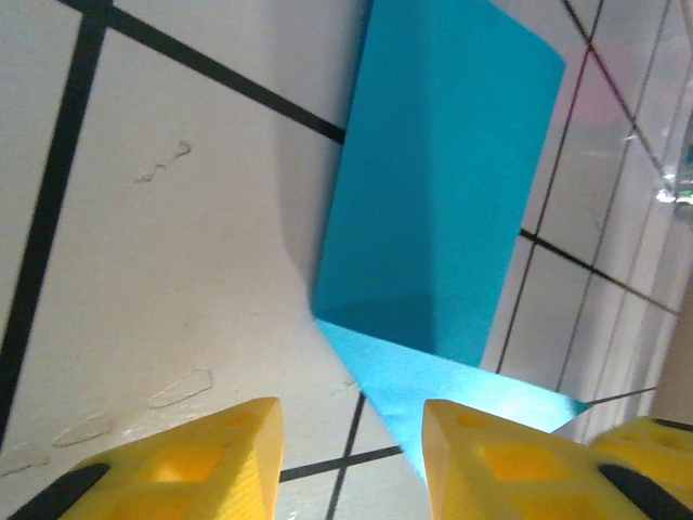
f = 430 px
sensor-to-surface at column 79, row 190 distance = 8 centimeters
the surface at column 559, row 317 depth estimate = 26 centimeters
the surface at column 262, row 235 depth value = 11 centimeters
